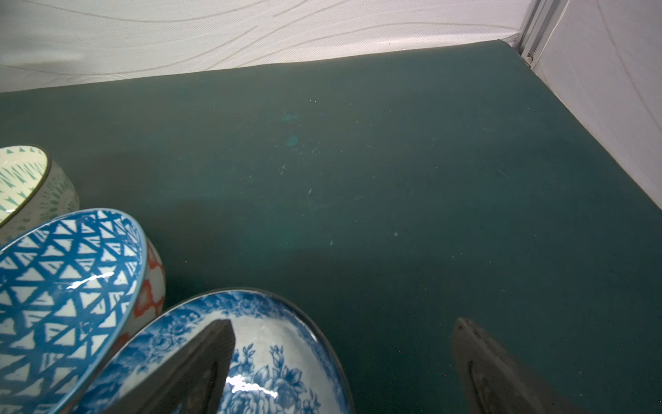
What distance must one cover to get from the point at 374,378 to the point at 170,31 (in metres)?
0.502

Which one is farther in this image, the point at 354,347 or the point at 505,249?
the point at 505,249

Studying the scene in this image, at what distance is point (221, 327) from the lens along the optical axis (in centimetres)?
9.0

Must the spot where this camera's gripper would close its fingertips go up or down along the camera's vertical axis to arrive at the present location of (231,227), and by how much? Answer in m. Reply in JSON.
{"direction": "up", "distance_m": 0.032}

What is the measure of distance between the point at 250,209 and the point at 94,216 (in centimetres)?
10.2

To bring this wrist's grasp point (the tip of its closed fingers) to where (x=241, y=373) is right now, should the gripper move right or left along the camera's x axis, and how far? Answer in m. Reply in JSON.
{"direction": "left", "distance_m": 0.055}

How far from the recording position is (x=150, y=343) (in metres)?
0.119

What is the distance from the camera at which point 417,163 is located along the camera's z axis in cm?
23.4

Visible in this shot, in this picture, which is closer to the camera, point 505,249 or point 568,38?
point 505,249

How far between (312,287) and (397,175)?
0.416 feet

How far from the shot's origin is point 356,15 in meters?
0.345

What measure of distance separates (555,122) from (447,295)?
239 mm

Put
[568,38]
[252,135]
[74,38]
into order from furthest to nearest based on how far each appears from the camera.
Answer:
[74,38]
[568,38]
[252,135]

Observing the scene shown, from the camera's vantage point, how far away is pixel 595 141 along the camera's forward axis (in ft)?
0.771

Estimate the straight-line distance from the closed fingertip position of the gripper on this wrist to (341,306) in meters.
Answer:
0.070

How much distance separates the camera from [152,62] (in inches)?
15.45

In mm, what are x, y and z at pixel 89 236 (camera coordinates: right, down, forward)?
(-162, 20, 153)

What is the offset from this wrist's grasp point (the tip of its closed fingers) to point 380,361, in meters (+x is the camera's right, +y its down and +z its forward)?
(0.024, 0.039, 0.049)

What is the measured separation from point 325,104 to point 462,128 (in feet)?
0.550

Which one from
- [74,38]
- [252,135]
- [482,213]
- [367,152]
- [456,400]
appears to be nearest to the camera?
[456,400]

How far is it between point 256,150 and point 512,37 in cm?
41.7

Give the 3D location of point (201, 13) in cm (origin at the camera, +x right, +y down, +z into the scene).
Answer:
(-19.9, -26.6, 34.7)

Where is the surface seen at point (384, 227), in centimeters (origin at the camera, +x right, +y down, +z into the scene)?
(4.3, 1.8, 19.5)

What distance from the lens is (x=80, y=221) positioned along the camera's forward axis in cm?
15.0

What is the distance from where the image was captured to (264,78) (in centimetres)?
36.1

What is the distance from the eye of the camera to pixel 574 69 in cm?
29.3

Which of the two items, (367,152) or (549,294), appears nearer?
(549,294)
